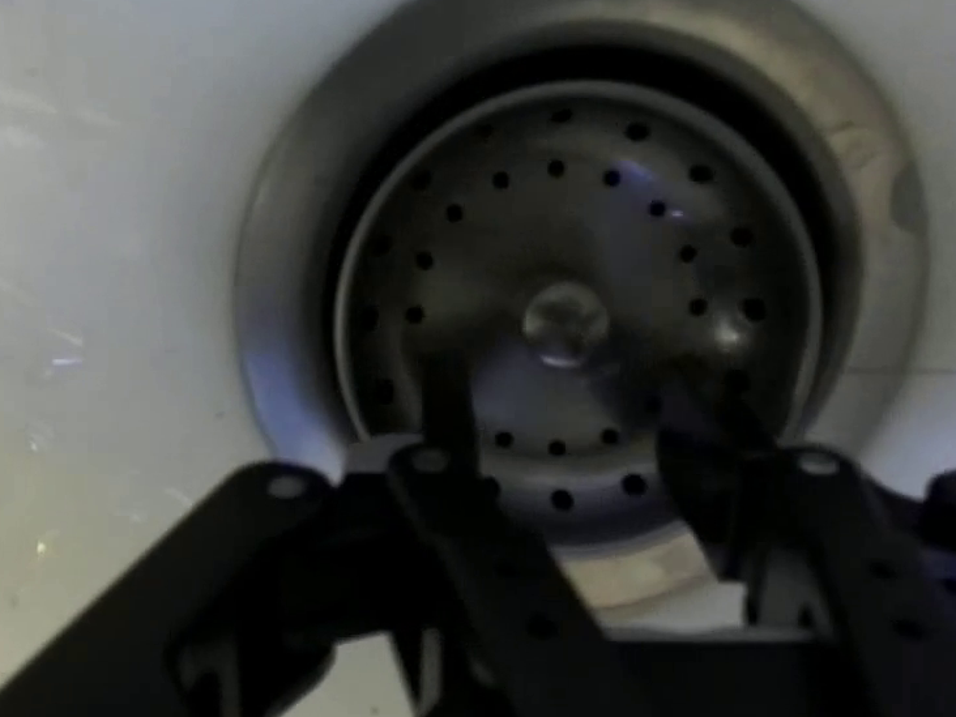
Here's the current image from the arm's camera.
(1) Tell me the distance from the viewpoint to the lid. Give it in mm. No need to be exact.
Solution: 152 millimetres.
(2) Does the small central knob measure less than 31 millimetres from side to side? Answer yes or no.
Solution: Yes.
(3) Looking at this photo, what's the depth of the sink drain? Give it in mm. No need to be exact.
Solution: 154 millimetres.
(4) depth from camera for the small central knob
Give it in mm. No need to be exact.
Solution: 157 millimetres.
